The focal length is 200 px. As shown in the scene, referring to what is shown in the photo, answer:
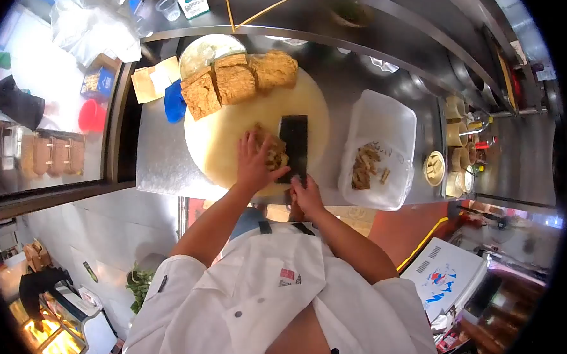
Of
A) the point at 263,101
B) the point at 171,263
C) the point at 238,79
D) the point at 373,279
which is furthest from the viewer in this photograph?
the point at 263,101

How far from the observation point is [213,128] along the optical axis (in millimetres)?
558

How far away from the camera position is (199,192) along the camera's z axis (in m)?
1.456

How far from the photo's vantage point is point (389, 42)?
2.544ft

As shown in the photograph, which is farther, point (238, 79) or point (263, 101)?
point (263, 101)

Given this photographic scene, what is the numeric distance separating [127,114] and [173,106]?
0.277 m

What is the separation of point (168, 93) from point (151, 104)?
95 millimetres

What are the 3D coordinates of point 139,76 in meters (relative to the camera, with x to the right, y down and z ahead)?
(-0.532, -0.366, 0.504)

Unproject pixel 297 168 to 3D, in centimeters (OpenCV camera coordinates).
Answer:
(4.2, -2.6, 59.6)

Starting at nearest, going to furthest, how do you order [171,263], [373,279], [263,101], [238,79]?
[171,263], [373,279], [238,79], [263,101]

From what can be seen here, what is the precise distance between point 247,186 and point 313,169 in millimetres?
240

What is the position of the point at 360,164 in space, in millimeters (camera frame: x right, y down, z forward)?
(281, -43, 674)

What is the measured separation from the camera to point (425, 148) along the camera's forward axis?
2.665 ft

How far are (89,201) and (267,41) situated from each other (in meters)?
2.042

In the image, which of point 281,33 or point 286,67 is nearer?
point 286,67

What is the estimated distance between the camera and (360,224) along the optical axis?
1.713 meters

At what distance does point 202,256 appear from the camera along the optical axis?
1.357ft

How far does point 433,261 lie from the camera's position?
1506mm

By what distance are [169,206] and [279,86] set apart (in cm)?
132.7

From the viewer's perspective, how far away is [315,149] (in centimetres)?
62.7

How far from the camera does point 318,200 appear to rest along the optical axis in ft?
1.783

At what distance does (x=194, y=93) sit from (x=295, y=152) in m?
0.360
